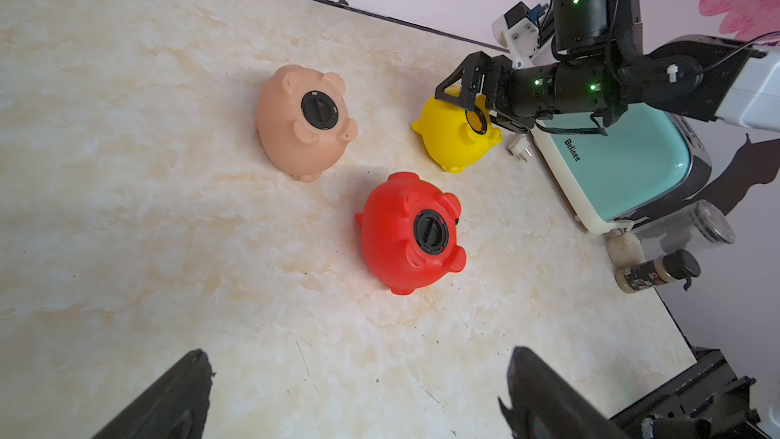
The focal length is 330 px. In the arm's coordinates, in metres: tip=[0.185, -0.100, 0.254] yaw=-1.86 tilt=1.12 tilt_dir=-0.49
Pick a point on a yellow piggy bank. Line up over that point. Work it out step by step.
Yellow piggy bank: at (449, 128)
Going straight down, the gripper lands at: (244, 407)
Gap right in the image ≈ 0.214 m
Gap up in the image ≈ 0.312 m
Image right, in the arm's axes = (cos(yaw), sin(yaw)) = (cos(-1.86), sin(-1.86)) = (-0.285, -0.958)
Image up, in the arm's axes = (-sin(yaw), cos(yaw)) = (0.958, -0.285)
Move = gap right * image right + gap up * image up = 0.214 * (-0.285, -0.958) + 0.312 * (0.958, -0.285) = (0.238, -0.294) m
Goal = tip + move = (0.185, -0.100) + (0.238, -0.294) = (0.423, -0.394) m
Length of the move = sqrt(0.238^2 + (-0.294)^2) = 0.378 m
Lined up to begin with (within 0.02 m)? 0.378 >= 0.02, so no
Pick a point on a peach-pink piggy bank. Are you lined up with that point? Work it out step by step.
Peach-pink piggy bank: at (307, 128)
Going straight down, the gripper lands at: (244, 407)
Gap right in the image ≈ 0.009 m
Gap up in the image ≈ 0.221 m
Image right, in the arm's axes = (cos(yaw), sin(yaw)) = (cos(-1.86), sin(-1.86)) = (-0.285, -0.958)
Image up, in the arm's axes = (-sin(yaw), cos(yaw)) = (0.958, -0.285)
Move = gap right * image right + gap up * image up = 0.009 * (-0.285, -0.958) + 0.221 * (0.958, -0.285) = (0.209, -0.072) m
Goal = tip + move = (0.185, -0.100) + (0.209, -0.072) = (0.394, -0.172) m
Length of the move = sqrt(0.209^2 + (-0.072)^2) = 0.221 m
Lined up (within 0.02 m)? 0.221 >= 0.02, so no
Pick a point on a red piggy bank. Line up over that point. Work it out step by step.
Red piggy bank: at (406, 221)
Going straight down, the gripper lands at: (244, 407)
Gap right in the image ≈ 0.117 m
Gap up in the image ≈ 0.143 m
Image right, in the arm's axes = (cos(yaw), sin(yaw)) = (cos(-1.86), sin(-1.86)) = (-0.285, -0.958)
Image up, in the arm's axes = (-sin(yaw), cos(yaw)) = (0.958, -0.285)
Move = gap right * image right + gap up * image up = 0.117 * (-0.285, -0.958) + 0.143 * (0.958, -0.285) = (0.104, -0.153) m
Goal = tip + move = (0.185, -0.100) + (0.104, -0.153) = (0.289, -0.253) m
Length of the move = sqrt(0.104^2 + (-0.153)^2) = 0.185 m
Lined up to begin with (within 0.02 m)? 0.185 >= 0.02, so no
